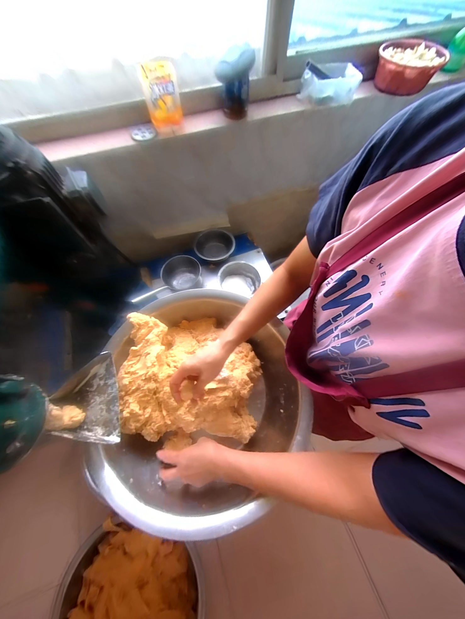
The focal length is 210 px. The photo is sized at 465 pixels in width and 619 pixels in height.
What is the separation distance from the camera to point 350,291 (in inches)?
8.90

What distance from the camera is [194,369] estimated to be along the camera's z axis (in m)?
0.372

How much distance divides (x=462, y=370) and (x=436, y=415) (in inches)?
1.89

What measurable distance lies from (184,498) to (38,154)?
811 mm

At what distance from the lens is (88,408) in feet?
1.339

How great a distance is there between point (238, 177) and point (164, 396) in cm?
82.6

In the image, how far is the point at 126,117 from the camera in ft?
2.243

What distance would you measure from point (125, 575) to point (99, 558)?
155mm

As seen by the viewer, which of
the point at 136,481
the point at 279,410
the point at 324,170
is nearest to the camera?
the point at 136,481

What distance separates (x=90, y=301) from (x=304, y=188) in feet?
3.318

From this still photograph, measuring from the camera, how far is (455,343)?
147 mm

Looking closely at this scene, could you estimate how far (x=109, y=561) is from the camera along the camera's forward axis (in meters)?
0.786

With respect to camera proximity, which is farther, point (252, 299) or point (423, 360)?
point (252, 299)

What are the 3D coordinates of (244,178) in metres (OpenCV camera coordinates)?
(0.049, -0.531, 0.839)

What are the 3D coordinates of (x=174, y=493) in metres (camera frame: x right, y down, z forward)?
(-0.112, 0.357, 0.402)

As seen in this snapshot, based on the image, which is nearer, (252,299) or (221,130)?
(252,299)

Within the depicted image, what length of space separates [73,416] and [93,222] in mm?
499

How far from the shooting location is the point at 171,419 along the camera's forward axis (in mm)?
458

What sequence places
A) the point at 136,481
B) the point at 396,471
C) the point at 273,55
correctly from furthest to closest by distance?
the point at 273,55, the point at 136,481, the point at 396,471

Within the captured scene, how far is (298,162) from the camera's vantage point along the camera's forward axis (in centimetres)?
87.2

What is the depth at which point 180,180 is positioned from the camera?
0.754m

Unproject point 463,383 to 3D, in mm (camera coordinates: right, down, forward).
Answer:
(167, 53, 150)

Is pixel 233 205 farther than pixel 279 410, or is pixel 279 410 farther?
pixel 233 205
